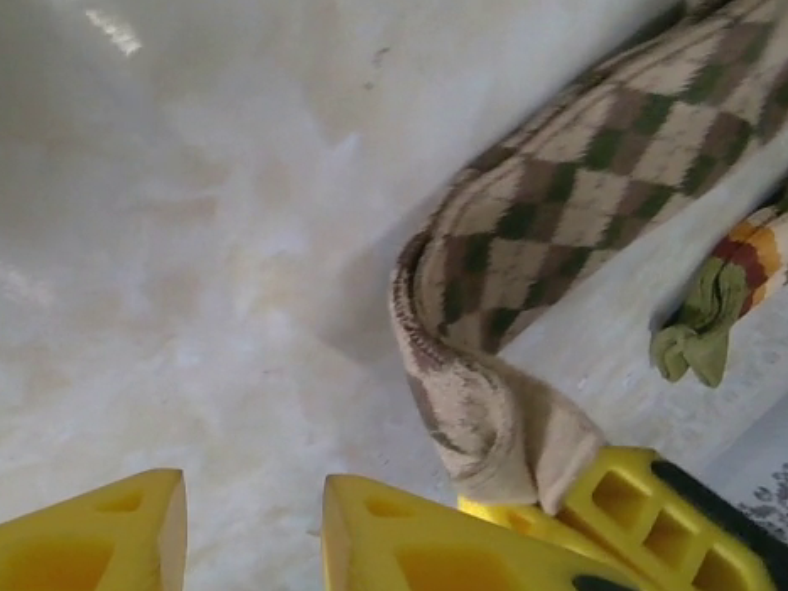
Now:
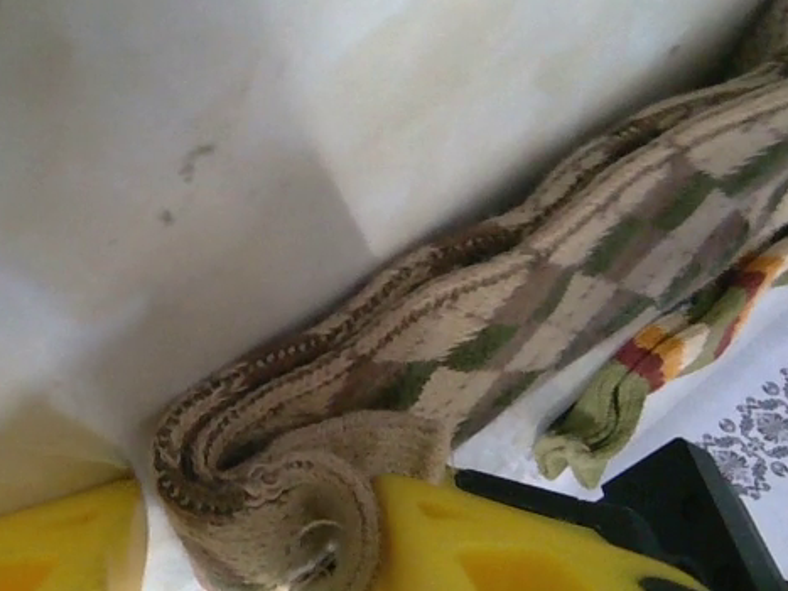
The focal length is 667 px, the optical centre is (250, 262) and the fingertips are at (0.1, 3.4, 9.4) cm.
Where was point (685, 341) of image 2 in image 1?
[775, 231]
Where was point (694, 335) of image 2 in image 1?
[781, 224]
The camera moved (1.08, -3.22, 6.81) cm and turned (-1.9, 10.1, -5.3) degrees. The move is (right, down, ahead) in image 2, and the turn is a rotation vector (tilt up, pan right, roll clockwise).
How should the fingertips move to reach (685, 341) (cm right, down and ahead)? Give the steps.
In image 1: (775, 231)
Lens distortion: small
With the camera's turn undone = (775, 231) rotated by (1.9, -10.1, 5.3) degrees = (608, 252)
Disparity in y = 252 - 341 = -89 px
Pixels from centre = 252 - 262 = -10 px
Depth = (focal length · move down - pixels from centre · move ahead) / disparity = (667 · (-3.22) - (-10) · 6.81) / (-89) = (-2147.74 - (-68.1)) / (-89) = -2079.64 / (-89) = 23.4 cm
Right of the camera ≈ 15.5 cm
Down from the camera ≈ 2.8 cm
From the fingertips = (right, down, depth) - fingertips = (15.5, 2.8, 23.4) - (0.1, 3.4, 9.4) = (15.4, -0.6, 14.0) cm
Would the fingertips close on that exact spot? no
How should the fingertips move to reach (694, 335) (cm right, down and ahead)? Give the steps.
In image 1: (781, 224)
Lens distortion: small
With the camera's turn undone = (781, 224) rotated by (1.9, -10.1, 5.3) degrees = (614, 246)
Disparity in y = 246 - 335 = -89 px
Pixels from centre = 246 - 262 = -16 px
Depth = (focal length · move down - pixels from centre · move ahead) / disparity = (667 · (-3.22) - (-16) · 6.81) / (-89) = (-2147.74 - (-108.96)) / (-89) = -2038.78 / (-89) = 22.9 cm
Right of the camera ≈ 15.5 cm
Down from the camera ≈ 2.5 cm
From the fingertips = (right, down, depth) - fingertips = (15.5, 2.5, 22.9) - (0.1, 3.4, 9.4) = (15.4, -0.9, 13.5) cm
Would the fingertips close on that exact spot? no
